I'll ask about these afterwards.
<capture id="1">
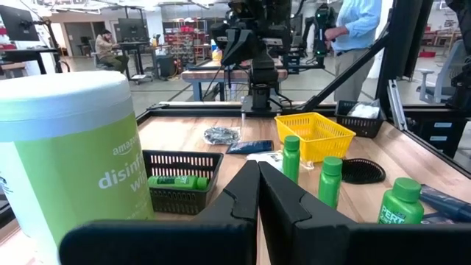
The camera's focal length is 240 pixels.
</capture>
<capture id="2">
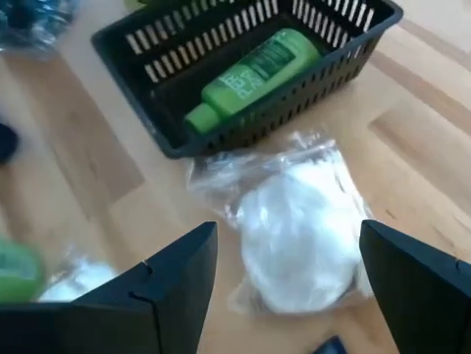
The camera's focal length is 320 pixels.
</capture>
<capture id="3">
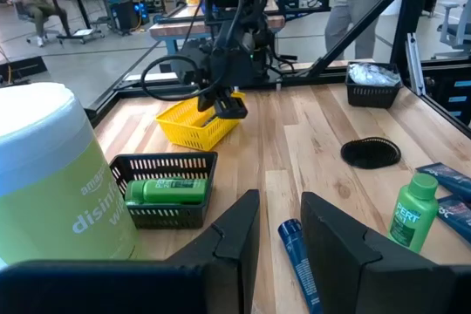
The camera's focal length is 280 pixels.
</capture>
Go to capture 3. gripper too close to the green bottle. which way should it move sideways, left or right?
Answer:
Left
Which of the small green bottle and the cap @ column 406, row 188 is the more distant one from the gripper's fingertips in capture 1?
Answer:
The small green bottle
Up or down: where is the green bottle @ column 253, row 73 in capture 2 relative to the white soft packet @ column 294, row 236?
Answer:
Up
